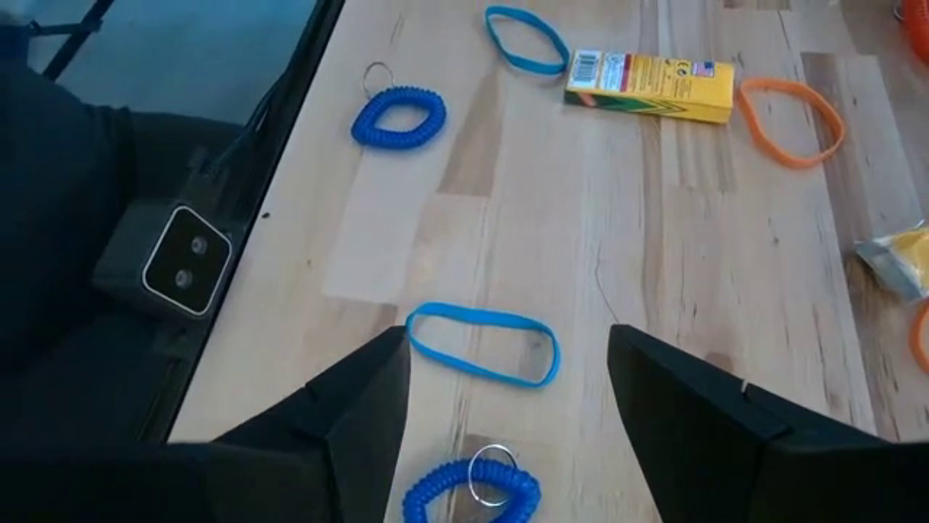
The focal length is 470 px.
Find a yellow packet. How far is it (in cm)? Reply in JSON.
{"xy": [894, 254], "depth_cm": 21.7}
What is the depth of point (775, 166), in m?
0.264
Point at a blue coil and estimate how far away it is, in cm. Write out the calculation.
Pixel: (398, 140)
Edge pixels: (357, 117), (446, 117)
Size in the image = 446 - 357 = 89 px
True size ≈ 5.4 cm
Depth = focal length × true size / size in the image = 470 × 5.4 / 89 = 28.5 cm
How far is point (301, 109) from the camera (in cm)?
30.7
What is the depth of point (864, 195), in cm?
25.2
